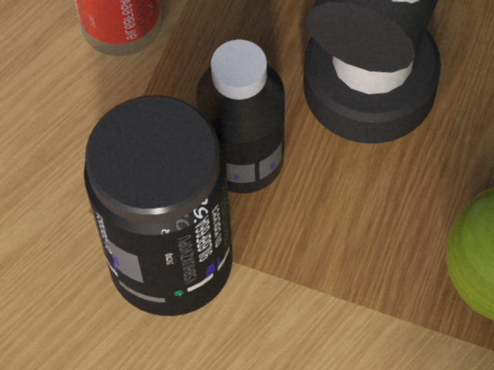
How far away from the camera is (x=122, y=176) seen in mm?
682

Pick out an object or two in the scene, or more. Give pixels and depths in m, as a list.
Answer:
- jar [160, 203]: 0.675 m

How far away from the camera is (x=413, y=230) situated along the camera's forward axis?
0.821m

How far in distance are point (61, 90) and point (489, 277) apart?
0.980ft

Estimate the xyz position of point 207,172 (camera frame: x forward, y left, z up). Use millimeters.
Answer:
(682, 20, 6)

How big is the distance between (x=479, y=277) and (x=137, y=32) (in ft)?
0.879

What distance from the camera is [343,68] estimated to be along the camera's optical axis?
0.814 m

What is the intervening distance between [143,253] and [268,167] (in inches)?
5.09

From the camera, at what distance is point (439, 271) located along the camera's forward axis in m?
0.809

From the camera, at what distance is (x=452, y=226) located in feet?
2.538

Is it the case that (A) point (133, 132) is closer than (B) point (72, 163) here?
Yes

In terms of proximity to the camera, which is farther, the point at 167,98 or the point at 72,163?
the point at 72,163

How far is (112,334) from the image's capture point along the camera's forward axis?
0.796m

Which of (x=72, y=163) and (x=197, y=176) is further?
(x=72, y=163)

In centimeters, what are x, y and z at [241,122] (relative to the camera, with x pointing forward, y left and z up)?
(76.1, 0.3, 3.4)

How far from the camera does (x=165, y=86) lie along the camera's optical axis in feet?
2.847

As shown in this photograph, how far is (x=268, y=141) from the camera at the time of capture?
78.4 cm

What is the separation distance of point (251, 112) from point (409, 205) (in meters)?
0.130
